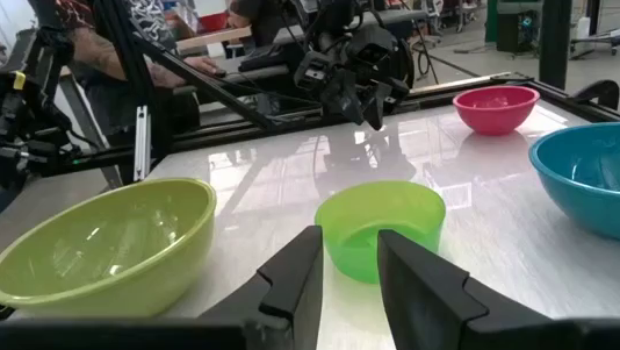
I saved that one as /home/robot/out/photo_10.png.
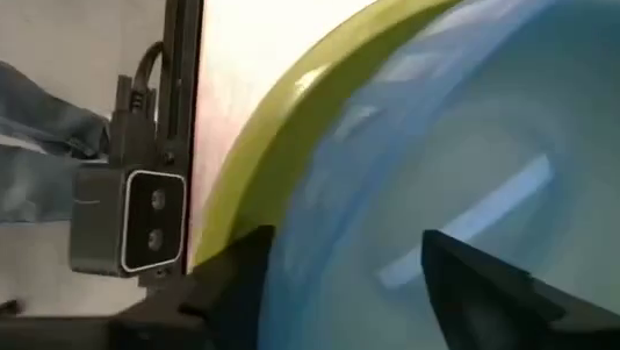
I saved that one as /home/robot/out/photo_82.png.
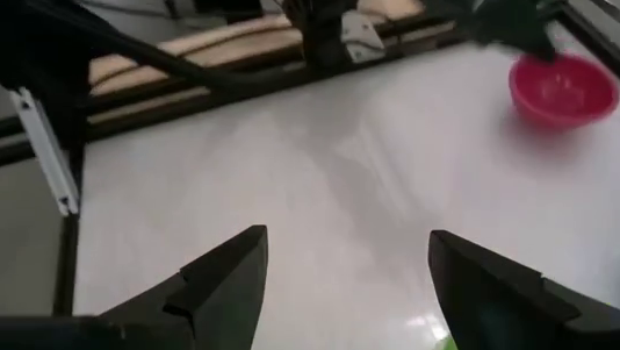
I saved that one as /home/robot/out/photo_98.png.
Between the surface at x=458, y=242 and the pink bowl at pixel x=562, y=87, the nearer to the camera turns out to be the surface at x=458, y=242.
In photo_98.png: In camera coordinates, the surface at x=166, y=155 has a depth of 54.3 cm.
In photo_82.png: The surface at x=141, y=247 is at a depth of 14.9 cm.
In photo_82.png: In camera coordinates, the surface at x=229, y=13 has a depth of 19.8 cm.
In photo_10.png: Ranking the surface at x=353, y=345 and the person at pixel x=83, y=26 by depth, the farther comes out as the person at pixel x=83, y=26.
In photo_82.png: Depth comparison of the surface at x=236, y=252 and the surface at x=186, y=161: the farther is the surface at x=186, y=161.
